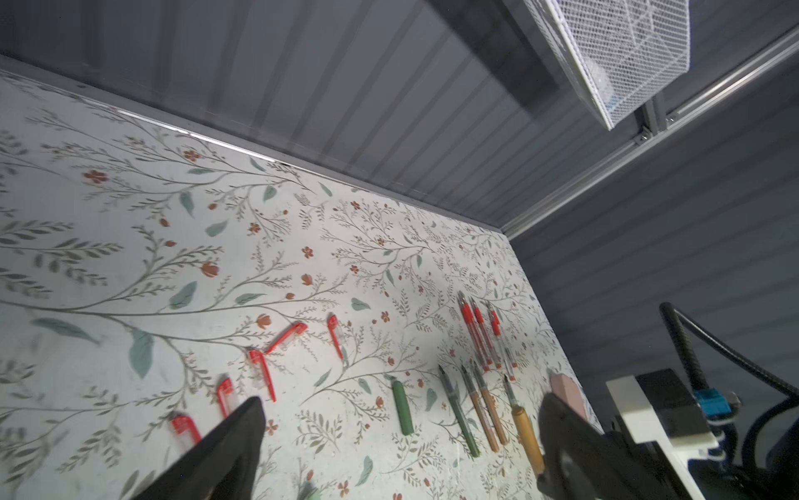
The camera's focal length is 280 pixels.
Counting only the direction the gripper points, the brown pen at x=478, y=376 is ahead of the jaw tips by 0.276 metres.
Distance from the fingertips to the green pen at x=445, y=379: 0.364 metres.
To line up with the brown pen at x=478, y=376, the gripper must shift right.
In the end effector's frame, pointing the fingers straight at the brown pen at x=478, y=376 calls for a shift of 0.137 metres right and 0.310 metres down.
